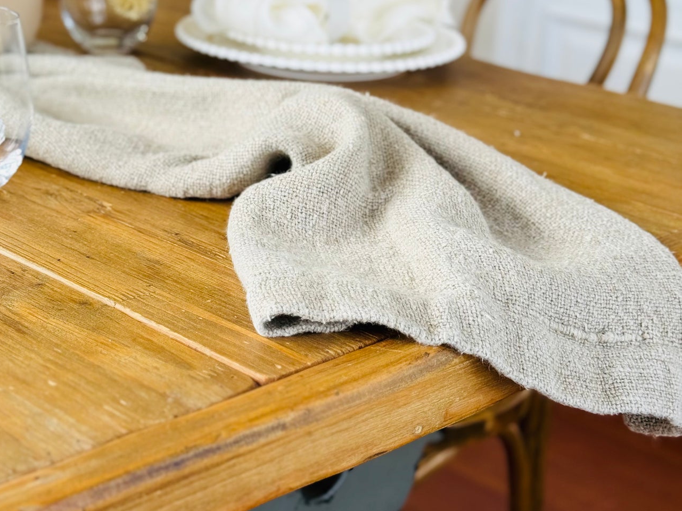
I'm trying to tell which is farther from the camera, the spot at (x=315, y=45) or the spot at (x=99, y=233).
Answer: The spot at (x=315, y=45)
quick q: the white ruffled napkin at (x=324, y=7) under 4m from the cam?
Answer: Yep
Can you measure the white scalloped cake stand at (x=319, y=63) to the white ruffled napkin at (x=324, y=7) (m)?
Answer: About 0.06m
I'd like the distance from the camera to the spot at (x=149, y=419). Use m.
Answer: About 1.09m
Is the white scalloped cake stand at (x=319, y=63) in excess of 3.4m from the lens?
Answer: Nope
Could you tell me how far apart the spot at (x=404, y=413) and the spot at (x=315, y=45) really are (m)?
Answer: About 0.59m
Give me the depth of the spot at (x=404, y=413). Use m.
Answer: About 1.16m
